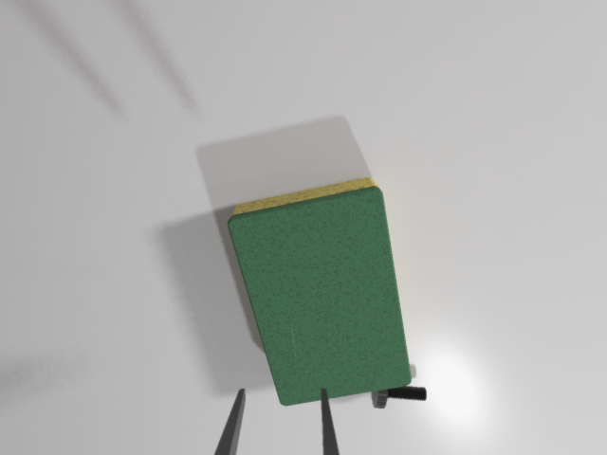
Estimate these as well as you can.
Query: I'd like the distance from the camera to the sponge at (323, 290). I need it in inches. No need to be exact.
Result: 8 inches or so.
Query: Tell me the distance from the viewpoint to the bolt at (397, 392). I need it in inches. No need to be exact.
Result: Somewhere near 9 inches.
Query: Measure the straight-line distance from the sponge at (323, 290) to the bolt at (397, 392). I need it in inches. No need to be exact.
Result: It's about 3 inches.
